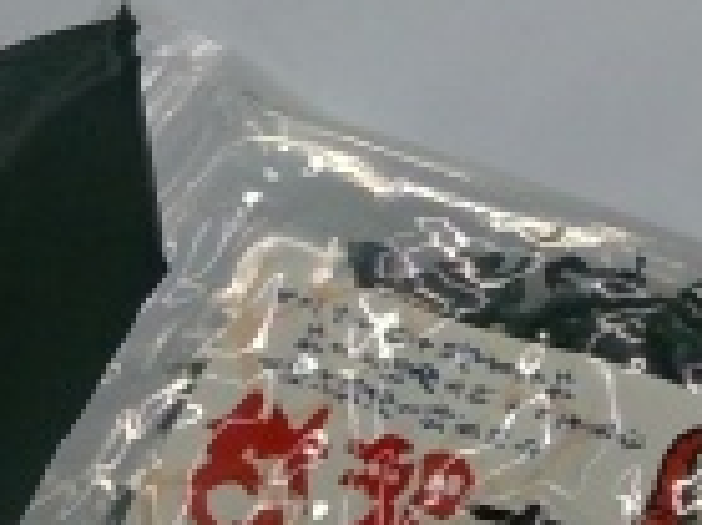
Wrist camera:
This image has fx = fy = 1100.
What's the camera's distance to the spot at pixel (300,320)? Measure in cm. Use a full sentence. Seen from the camera, the spot at pixel (300,320) lies at a depth of 22.2 centimeters.
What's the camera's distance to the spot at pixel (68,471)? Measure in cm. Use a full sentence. Seen from the camera, the spot at pixel (68,471) lies at a depth of 21.1 centimeters.
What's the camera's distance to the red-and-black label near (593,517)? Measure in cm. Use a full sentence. Seen from the camera, the red-and-black label near (593,517) lies at a depth of 19.4 centimeters.
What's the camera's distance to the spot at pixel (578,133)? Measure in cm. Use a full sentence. Seen from the camera, the spot at pixel (578,133) lies at a depth of 26.0 centimeters.
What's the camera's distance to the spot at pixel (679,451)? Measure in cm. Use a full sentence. Seen from the camera, the spot at pixel (679,451) lies at a depth of 20.0 centimeters.
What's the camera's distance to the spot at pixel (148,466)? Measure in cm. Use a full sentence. Seen from the camera, the spot at pixel (148,466) lies at a depth of 20.9 centimeters.
